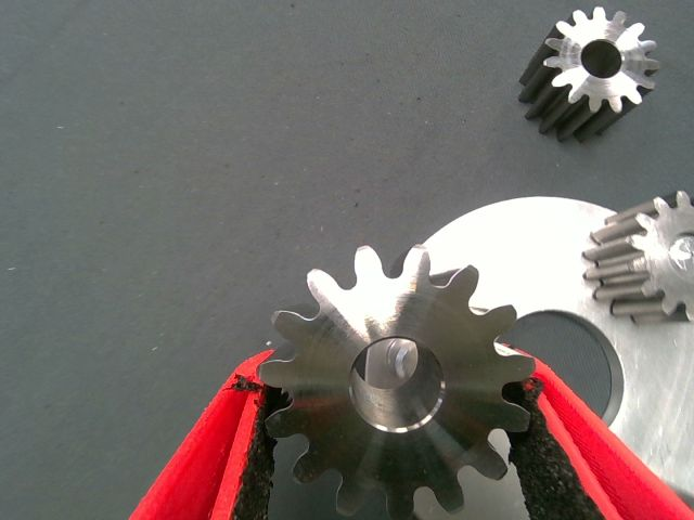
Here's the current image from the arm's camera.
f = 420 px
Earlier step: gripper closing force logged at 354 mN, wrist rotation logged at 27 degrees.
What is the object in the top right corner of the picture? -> It is a small metal gear with a hole through its center.
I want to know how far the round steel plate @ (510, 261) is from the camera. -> ~15.4 cm.
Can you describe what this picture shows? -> A gripper with red fingers holds a metal gear above a dark surface, with two smaller gears and a rounded metal plate nearby.
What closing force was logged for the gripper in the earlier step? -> 354 mN
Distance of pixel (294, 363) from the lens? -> ~7.3 cm.
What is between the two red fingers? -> A large toothed metal wheel is between the red fingers.
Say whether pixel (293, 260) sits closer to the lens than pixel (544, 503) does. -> No.
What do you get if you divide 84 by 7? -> Dividing 84 by 7 gives 12.
